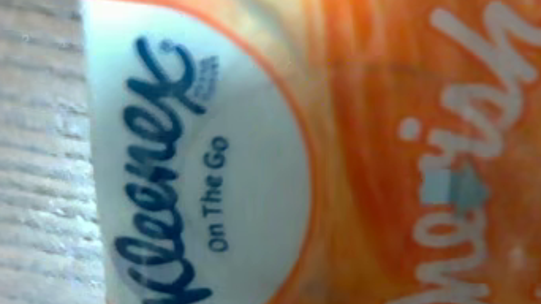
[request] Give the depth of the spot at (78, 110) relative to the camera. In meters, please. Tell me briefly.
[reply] The spot at (78, 110) sits 0.087 m from the camera.
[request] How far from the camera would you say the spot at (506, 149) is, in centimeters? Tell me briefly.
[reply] In camera coordinates, the spot at (506, 149) has a depth of 5.0 cm.
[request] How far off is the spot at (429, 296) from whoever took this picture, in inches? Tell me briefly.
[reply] The range from the camera to the spot at (429, 296) is 2.3 in.
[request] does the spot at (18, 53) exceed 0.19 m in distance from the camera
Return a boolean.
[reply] false
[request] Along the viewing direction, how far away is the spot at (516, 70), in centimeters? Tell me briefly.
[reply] Along the camera's viewing axis, the spot at (516, 70) is 4.7 cm out.
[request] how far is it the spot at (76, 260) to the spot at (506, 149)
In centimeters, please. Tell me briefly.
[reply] The straight-line distance between the spot at (76, 260) and the spot at (506, 149) is 8.0 cm.
